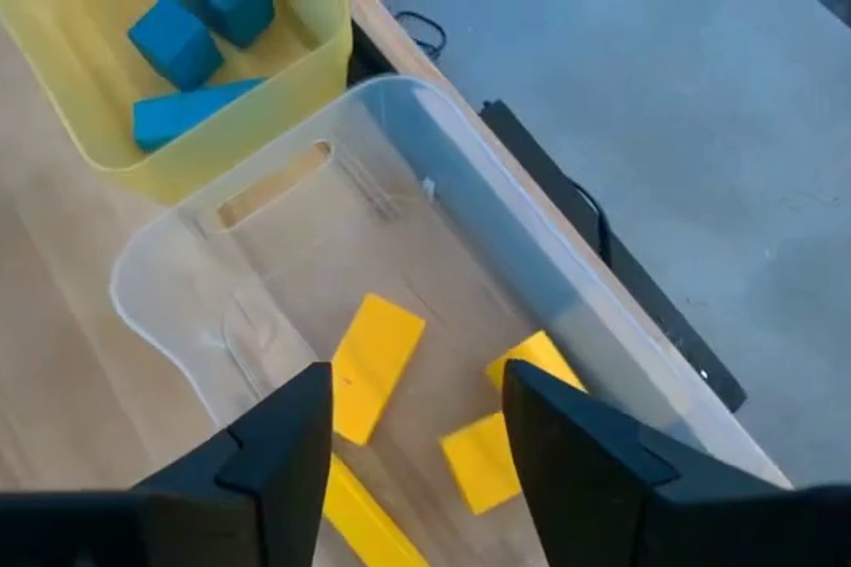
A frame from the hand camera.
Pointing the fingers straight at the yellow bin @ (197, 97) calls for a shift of 4.0 inches to the left and 2.2 inches up.
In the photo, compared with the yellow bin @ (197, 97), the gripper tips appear lower.
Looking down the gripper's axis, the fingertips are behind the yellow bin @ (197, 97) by 7.2 inches.
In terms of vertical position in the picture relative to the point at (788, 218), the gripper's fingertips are further down.
